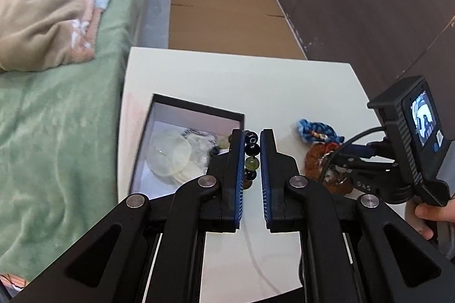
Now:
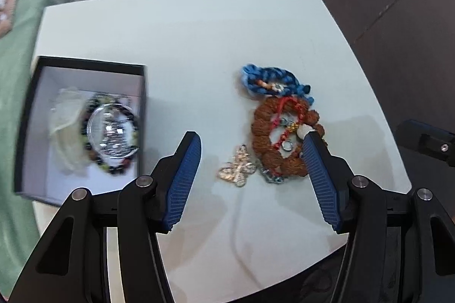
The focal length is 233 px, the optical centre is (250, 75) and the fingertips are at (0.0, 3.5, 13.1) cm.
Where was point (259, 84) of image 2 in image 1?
[311, 133]
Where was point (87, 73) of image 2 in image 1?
[192, 113]
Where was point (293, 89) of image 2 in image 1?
[333, 138]
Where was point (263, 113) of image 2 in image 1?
[313, 154]
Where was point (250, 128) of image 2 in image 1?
[304, 164]
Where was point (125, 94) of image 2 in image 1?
[214, 133]
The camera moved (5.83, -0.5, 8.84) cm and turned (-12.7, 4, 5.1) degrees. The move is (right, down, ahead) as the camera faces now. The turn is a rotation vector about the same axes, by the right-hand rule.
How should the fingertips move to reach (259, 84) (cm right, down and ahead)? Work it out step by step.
Same point in image 1: (311, 133)
Lens distortion: too large to triangulate
Depth by eye ≈ 23.6 cm
Right of the camera = (x - centre x) * depth / focal length = (259 - 250) * 23.6 / 233 = 0.9 cm
Down from the camera = (y - centre y) * depth / focal length = (84 - 75) * 23.6 / 233 = 0.9 cm
From the fingertips = (right, down, depth) - fingertips = (0.9, 0.9, 23.6) - (0.0, 3.5, 13.1) = (0.9, -2.6, 10.5) cm
Between the fingers? no
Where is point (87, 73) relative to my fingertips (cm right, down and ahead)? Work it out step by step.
Same point in image 1: (192, 113)
Lens distortion: too large to triangulate
Depth by eye ≈ 16.4 cm
Right of the camera ≈ -14.0 cm
Down from the camera ≈ -0.2 cm
From the fingertips = (right, down, depth) - fingertips = (-14.0, -0.2, 16.4) - (0.0, 3.5, 13.1) = (-14.0, -3.7, 3.3) cm
Between the fingers? no
